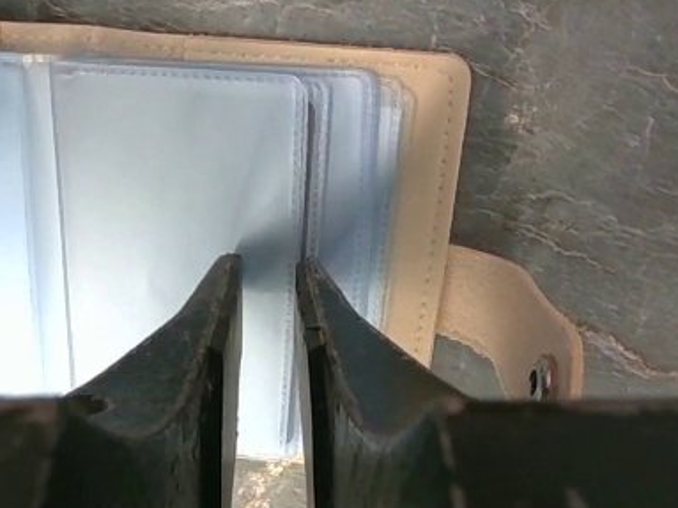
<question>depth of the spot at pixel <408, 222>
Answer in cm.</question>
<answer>approximately 15.2 centimeters</answer>
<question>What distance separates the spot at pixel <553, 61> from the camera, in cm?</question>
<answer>approximately 13.7 centimeters</answer>
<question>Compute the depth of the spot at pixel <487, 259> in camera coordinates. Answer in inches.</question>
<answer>approximately 6.1 inches</answer>
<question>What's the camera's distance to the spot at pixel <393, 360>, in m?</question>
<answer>approximately 0.093 meters</answer>
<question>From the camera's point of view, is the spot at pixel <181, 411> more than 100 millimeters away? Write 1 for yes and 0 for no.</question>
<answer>0</answer>
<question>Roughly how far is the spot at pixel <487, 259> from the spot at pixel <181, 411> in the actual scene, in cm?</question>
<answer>approximately 9.7 centimeters</answer>
